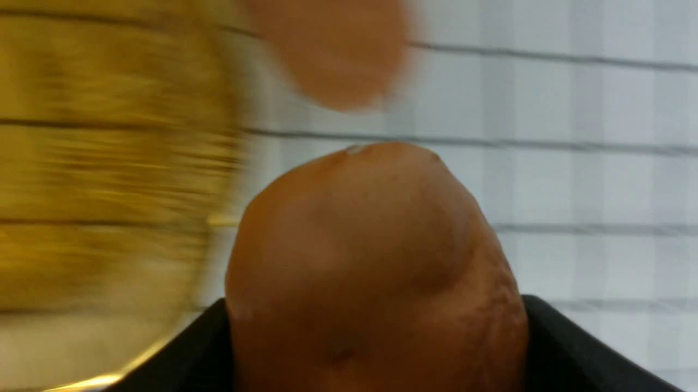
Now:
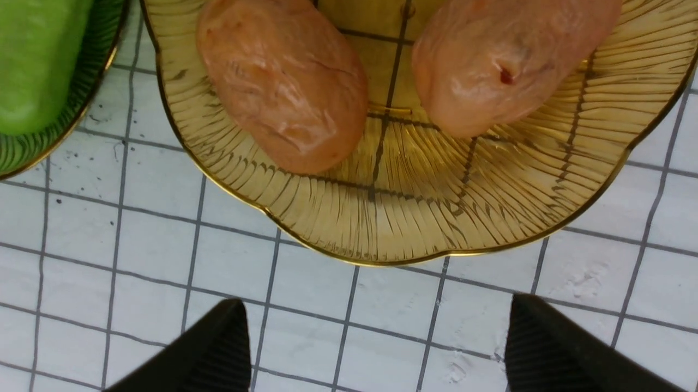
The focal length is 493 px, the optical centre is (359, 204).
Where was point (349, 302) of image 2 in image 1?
out of view
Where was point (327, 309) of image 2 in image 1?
out of view
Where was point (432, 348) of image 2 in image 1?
out of view
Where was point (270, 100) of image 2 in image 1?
out of view
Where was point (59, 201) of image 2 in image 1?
out of view
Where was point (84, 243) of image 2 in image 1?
out of view
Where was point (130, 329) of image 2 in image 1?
out of view
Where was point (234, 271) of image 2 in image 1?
out of view
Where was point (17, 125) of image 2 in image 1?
out of view
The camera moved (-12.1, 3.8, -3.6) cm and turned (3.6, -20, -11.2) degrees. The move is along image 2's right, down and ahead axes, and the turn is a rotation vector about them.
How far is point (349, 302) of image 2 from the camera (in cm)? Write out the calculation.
Same point in image 1: out of view, so can't triangulate
Estimated depth ~ 28.8 cm
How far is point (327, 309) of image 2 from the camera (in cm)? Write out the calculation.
Same point in image 1: out of view, so can't triangulate
Estimated depth ~ 29.1 cm
